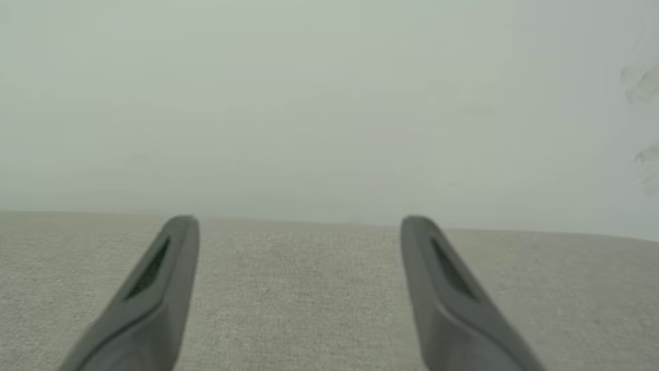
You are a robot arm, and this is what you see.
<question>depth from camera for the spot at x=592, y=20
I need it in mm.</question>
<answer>I'd say 577 millimeters.</answer>
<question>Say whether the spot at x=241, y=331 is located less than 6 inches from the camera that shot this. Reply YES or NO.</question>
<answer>NO</answer>
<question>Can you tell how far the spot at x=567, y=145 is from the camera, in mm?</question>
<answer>I'd say 636 millimeters.</answer>
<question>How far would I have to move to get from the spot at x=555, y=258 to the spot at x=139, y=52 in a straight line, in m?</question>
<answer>Roughly 0.505 meters.</answer>
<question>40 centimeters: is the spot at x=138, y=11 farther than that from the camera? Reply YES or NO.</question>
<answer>YES</answer>
